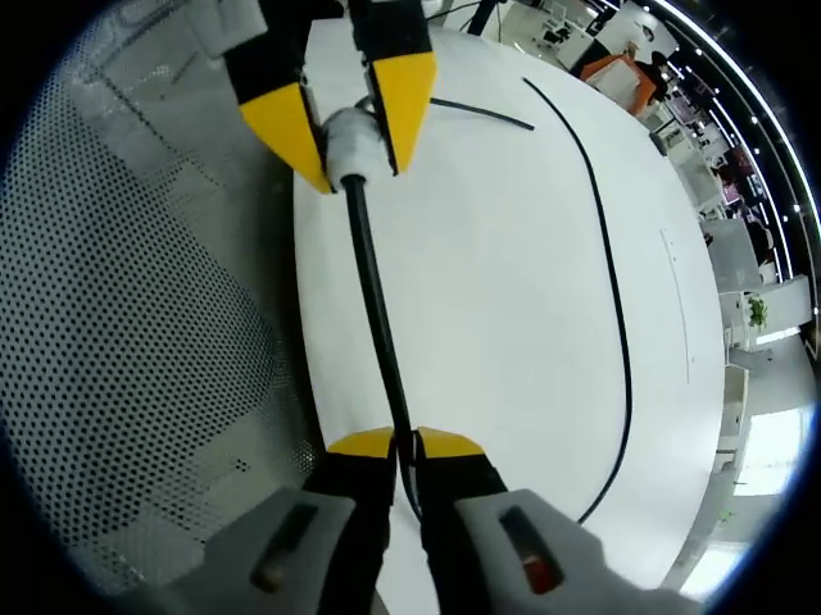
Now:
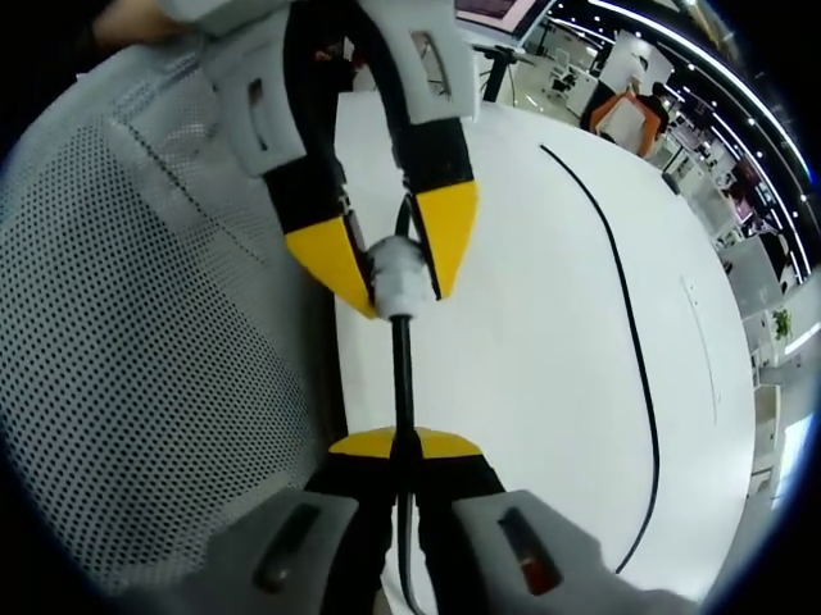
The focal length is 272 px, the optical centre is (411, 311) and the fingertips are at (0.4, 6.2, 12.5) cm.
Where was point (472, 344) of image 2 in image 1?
[443, 261]
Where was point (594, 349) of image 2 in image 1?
[571, 283]
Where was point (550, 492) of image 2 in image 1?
[521, 444]
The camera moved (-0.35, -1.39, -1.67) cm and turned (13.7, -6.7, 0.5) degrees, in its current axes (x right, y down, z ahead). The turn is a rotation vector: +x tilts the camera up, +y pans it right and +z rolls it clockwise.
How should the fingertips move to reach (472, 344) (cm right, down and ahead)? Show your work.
Match in image 1: (443, 261)
Lens distortion: too large to triangulate
Depth by eye ≈ 20.1 cm
Right of the camera = (x − centre x) × depth / focal length = (472 − 411) × 20.1 / 272 = 4.5 cm
Down from the camera = (y − centre y) × depth / focal length = (344 − 311) × 20.1 / 272 = 2.4 cm
Offset = (right, down, depth) − fingertips = (4.5, 2.4, 20.1) − (0.4, 6.2, 12.5) = (4.1, -3.8, 7.6) cm
Is that point where the fingertips would close? no
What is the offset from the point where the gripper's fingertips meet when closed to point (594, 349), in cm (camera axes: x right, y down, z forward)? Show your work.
Match in image 1: (571, 283)
Lens distortion: too large to triangulate
Depth by eye ≈ 21.5 cm
Right of the camera ≈ 17.5 cm
Down from the camera ≈ 3.6 cm
Offset = (right, down, depth) − fingertips = (17.5, 3.6, 21.5) − (0.4, 6.2, 12.5) = (17.1, -2.6, 9.0) cm
Is that point where the fingertips would close? no
